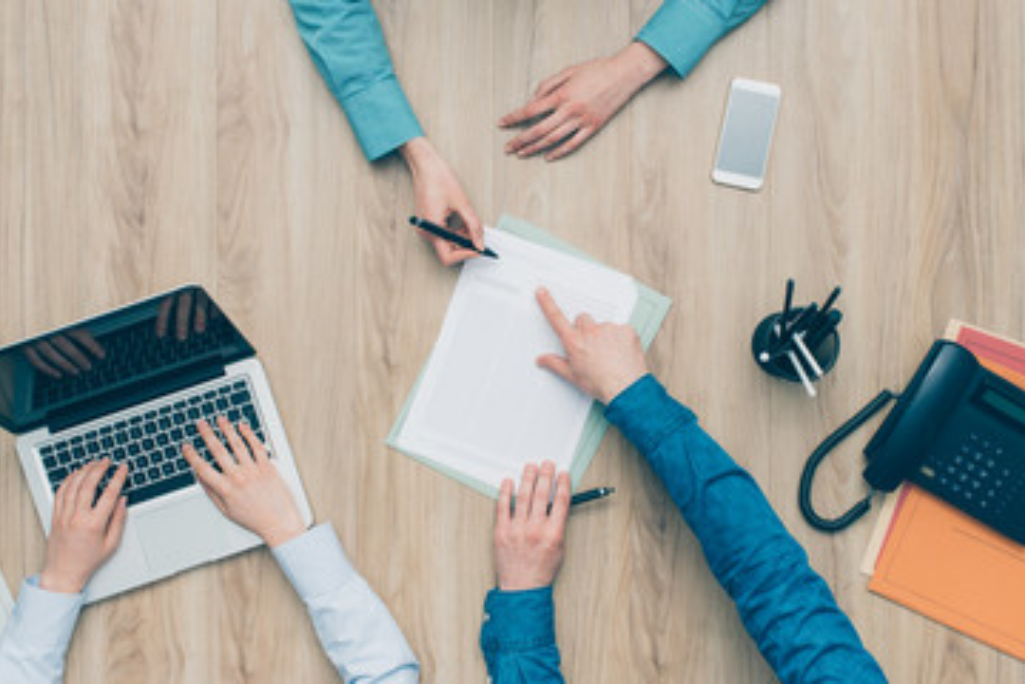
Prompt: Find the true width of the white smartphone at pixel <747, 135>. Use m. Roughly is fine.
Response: That'd be about 0.06 m.

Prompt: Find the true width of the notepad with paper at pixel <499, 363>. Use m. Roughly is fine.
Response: That'd be about 0.23 m.

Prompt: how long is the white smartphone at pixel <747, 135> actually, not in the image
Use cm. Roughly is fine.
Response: Probably 13 cm.

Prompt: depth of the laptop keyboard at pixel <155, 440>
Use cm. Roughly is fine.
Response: Depth: 139 cm.

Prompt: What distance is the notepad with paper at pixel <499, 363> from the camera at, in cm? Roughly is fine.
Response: Maybe 139 cm.

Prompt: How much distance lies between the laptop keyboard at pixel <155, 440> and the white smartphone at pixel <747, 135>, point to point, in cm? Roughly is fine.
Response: My estimate is 83 cm.

